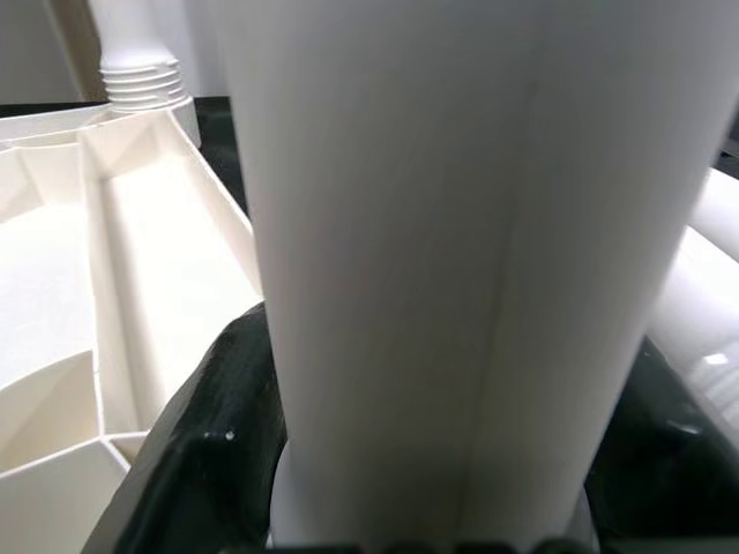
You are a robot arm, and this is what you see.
Q: The spot at <133, 40> is how far from the camera?
A: 43.1 cm.
Q: is the spot at <669, 46> more distant from the lens than the spot at <214, 345>
A: No.
Q: Verify: the spot at <333, 528> has smaller depth from the camera than the spot at <159, 84>.
A: Yes.
Q: The spot at <355, 83> and the spot at <319, 519>: which one is nearer to the camera?
A: The spot at <355, 83>.
Q: Give me the direct distance from the spot at <333, 528> to the spot at <214, 345>.
A: 3.1 cm.
Q: How distant is the spot at <159, 84> from the spot at <355, 83>?
A: 47.5 cm.
